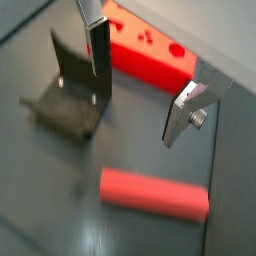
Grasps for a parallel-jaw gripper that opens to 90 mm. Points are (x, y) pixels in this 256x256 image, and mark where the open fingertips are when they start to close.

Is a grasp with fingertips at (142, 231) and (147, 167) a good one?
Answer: Yes

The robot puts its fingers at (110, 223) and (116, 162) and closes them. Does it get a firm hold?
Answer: No

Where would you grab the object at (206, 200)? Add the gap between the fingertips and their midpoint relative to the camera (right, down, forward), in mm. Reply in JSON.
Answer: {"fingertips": [[150, 222], [152, 175]], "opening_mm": 52, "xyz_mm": [39, 78, 231]}

